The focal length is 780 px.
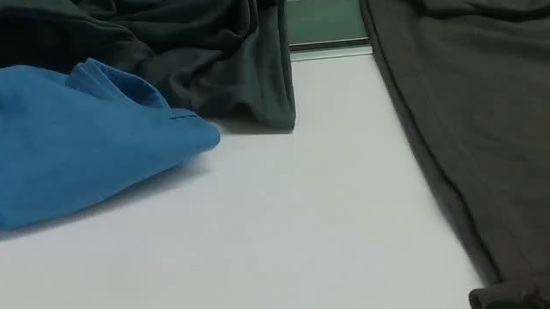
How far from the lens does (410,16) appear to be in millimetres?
592

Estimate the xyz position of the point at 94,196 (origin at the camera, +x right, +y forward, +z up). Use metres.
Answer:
(-0.091, 0.393, -0.021)

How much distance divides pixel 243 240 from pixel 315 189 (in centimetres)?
5.6

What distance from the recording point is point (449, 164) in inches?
16.90

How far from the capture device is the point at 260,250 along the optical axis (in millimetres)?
377

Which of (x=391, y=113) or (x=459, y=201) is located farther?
(x=391, y=113)

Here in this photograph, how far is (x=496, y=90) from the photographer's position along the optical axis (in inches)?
19.57

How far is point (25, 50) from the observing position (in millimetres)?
482

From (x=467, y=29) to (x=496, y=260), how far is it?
0.246 metres

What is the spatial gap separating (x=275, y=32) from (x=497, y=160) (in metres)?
0.190

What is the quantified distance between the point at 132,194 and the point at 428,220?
0.508 feet

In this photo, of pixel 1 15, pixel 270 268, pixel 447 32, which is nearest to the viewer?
pixel 270 268

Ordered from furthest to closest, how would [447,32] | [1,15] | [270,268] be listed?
[447,32], [1,15], [270,268]

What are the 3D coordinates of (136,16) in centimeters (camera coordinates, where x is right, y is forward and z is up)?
(-9.2, 51.8, 9.2)

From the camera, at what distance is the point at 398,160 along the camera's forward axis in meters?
0.439

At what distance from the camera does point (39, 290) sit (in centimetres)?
35.4

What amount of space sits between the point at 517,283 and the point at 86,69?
0.249 meters

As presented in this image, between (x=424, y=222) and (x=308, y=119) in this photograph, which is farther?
(x=308, y=119)

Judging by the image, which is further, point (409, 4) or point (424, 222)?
point (409, 4)

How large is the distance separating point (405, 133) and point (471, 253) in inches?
4.34

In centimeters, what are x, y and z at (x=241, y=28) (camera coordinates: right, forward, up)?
(-2.3, 53.1, 8.6)

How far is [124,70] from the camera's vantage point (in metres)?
0.507

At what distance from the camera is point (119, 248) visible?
0.379m
